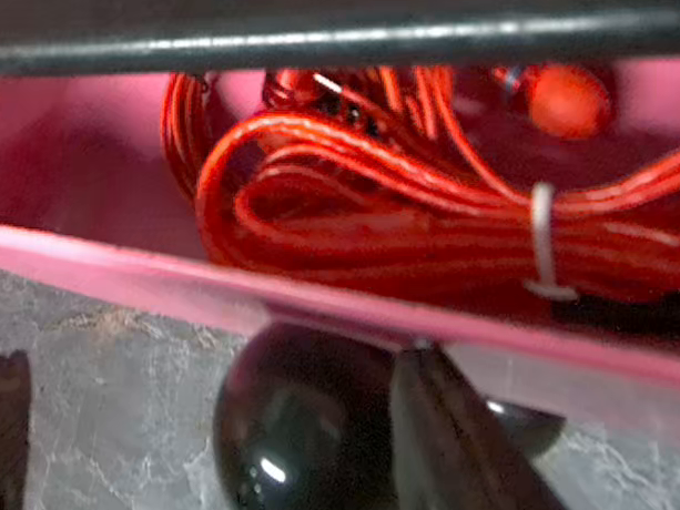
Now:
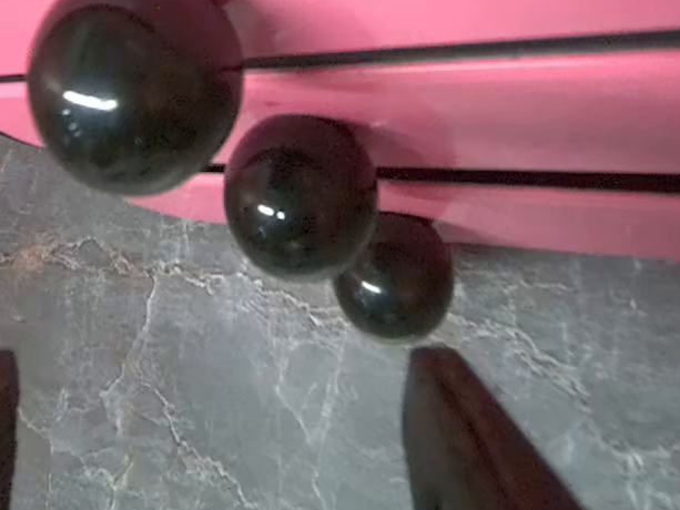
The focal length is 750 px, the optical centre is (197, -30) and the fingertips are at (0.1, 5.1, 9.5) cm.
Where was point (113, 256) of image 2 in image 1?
[198, 330]
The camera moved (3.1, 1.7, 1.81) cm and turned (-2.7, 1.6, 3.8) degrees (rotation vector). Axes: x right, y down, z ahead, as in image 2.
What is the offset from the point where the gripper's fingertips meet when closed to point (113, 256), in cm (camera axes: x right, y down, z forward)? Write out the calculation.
In image 1: (198, 330)
Lens distortion: small
Corrected for the turn = (198, 330) rotated by (2.7, -1.6, -3.8) degrees = (199, 287)
Parallax in x = 199 − 113 = 86 px
Pixels from centre = 199 − 197 = 2 px
Depth = (focal length × move right − pixels from centre × move ahead) / parallax = (750 × 3.1 − 2 × 1.81) / 86 = (2325 − 3.62) / 86 = 2321.38 / 86 = 27.0 cm
Right of the camera ≈ -3.0 cm
Down from the camera ≈ 9.6 cm
From the fingertips = (right, down, depth) − fingertips = (-3.0, 9.6, 27.0) − (0.1, 5.1, 9.5) = (-3.1, 4.5, 17.5) cm
Would closing now pinch that exact spot? no
